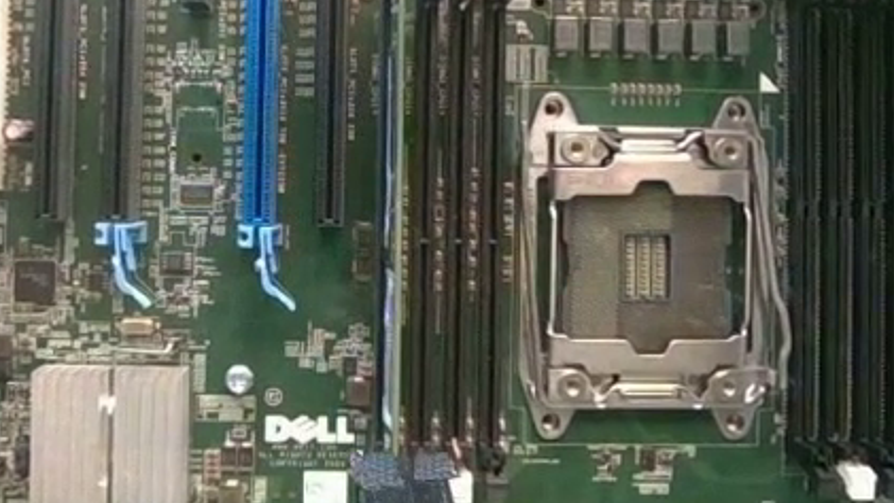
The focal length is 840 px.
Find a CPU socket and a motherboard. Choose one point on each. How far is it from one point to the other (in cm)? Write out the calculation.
CPU socket: pixel (648, 291), depth ≈ 25.4 cm
Motherboard: pixel (421, 115), depth ≈ 25.5 cm
Difference across the image ≈ 8.8 cm
Depth difference = 25.5 - 25.4 = 0.1 cm
Distance = sqrt(difference across the image^2 + depth difference^2) = sqrt(8.8^2 + 0.1^2) = 8.8 cm
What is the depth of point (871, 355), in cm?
25.3
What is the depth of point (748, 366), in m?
0.25
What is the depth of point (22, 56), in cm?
25.5
